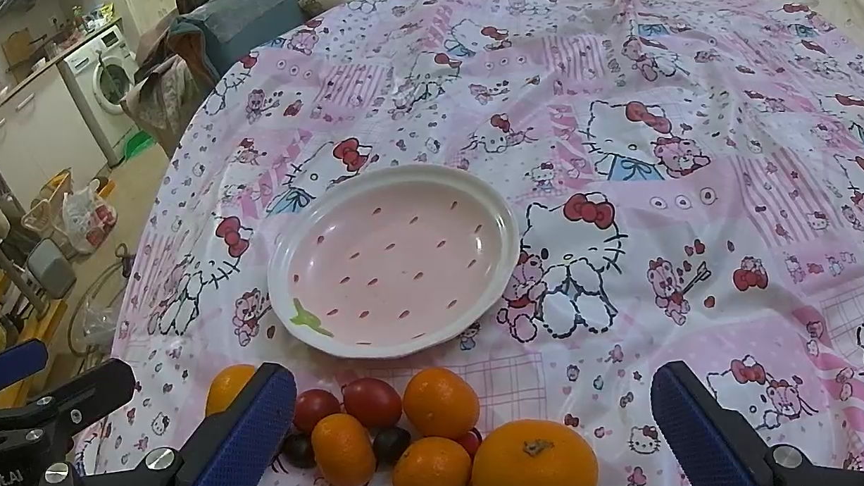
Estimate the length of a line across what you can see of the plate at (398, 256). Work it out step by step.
Actual size ≈ 19.6 cm
Edges: (273, 305), (513, 217)
Size in the image = √((513 − 273)² + (305 − 217)²) = 256 px
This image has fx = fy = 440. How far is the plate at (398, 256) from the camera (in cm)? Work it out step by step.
Distance from the camera = focal length × actual size / size in the image = 440 × 19.6 / 256 = 33.7 cm
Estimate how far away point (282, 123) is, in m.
0.517
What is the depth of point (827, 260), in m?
0.248
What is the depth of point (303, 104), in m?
0.538
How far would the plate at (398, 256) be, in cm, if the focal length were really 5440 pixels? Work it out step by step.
Distance from the camera = focal length × actual size / size in the image = 5440 × 19.6 / 256 = 416.5 cm
